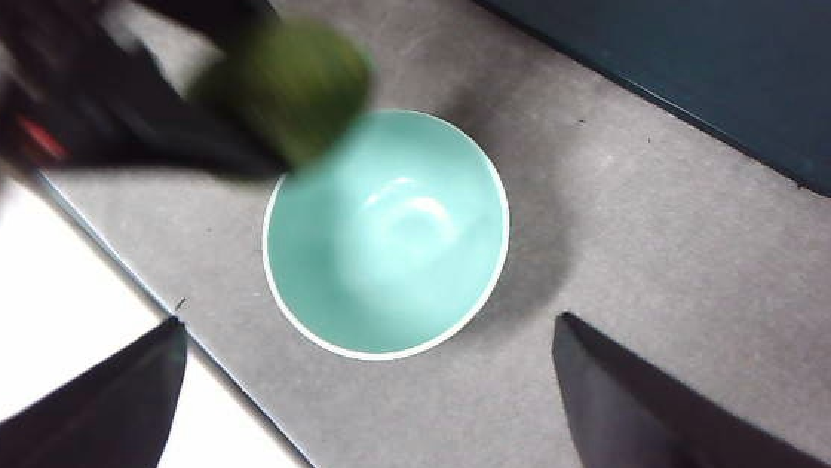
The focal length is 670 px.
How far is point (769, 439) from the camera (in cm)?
8.0
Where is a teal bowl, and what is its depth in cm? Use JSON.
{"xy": [385, 238], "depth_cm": 36.7}
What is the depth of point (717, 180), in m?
0.328
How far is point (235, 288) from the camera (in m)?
0.389
